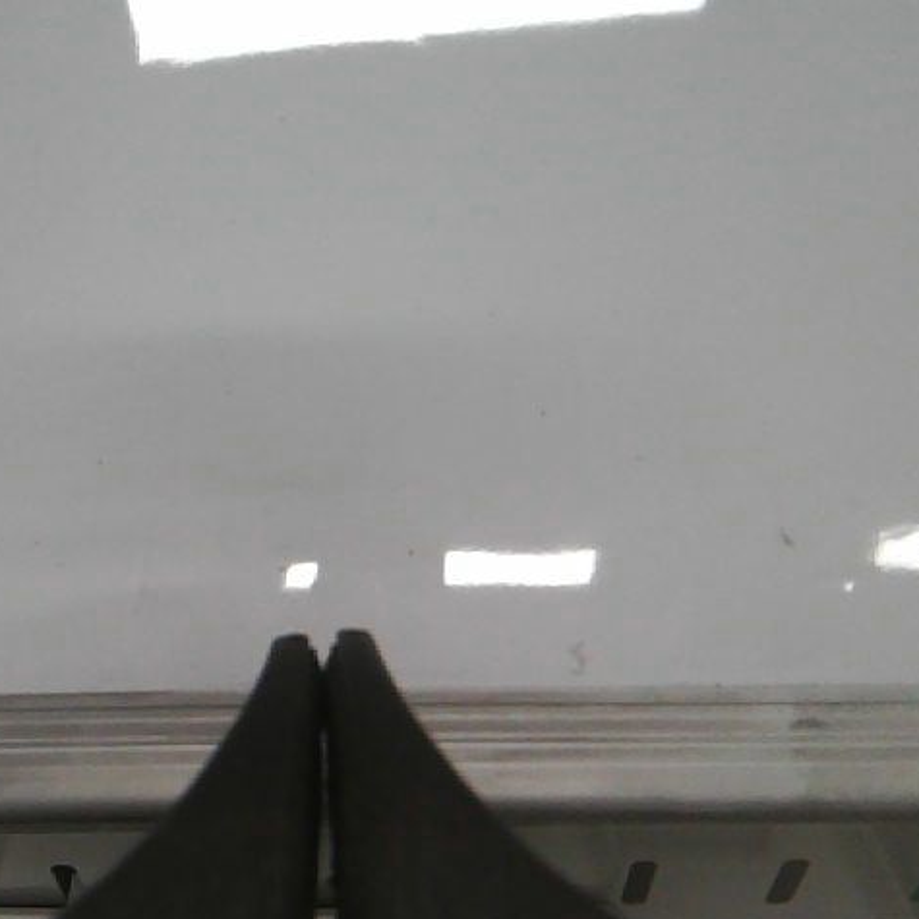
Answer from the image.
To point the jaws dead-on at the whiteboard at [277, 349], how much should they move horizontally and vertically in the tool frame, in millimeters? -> 8 left, 28 up
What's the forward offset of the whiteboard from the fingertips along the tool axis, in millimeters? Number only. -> 65
